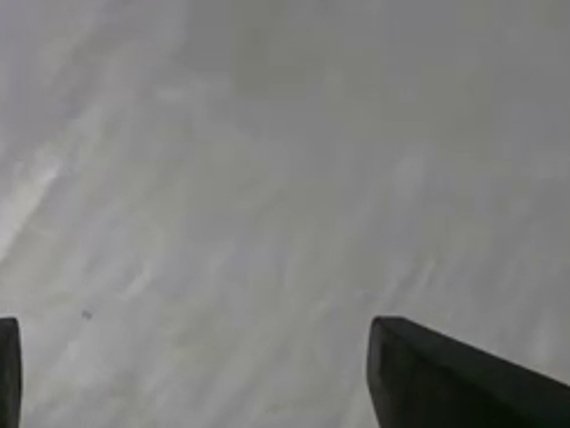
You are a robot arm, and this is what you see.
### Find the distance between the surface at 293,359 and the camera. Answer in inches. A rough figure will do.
Depth: 8 in.

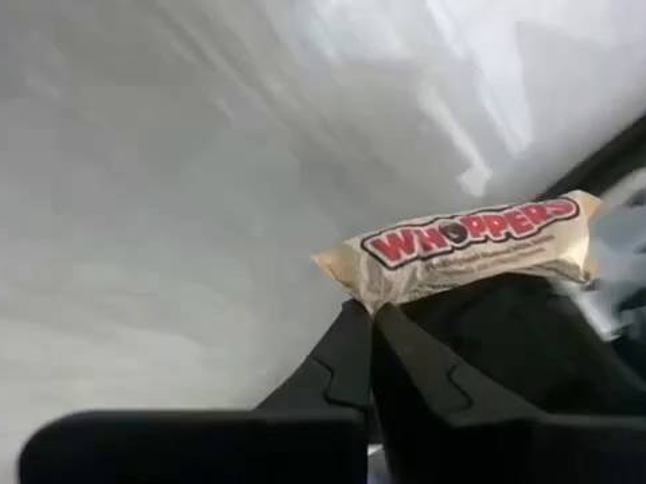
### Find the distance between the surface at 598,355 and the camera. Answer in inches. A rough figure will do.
Depth: 6 in.

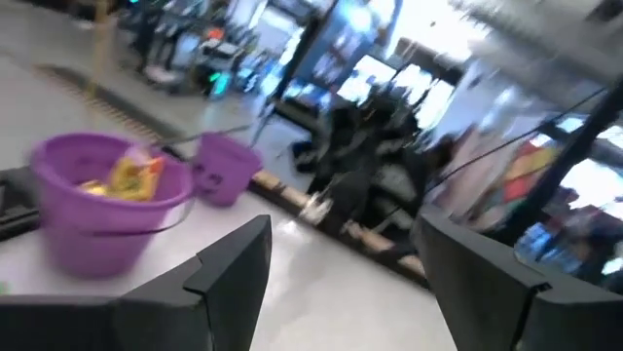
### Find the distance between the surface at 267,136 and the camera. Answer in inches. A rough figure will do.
Depth: 172 in.

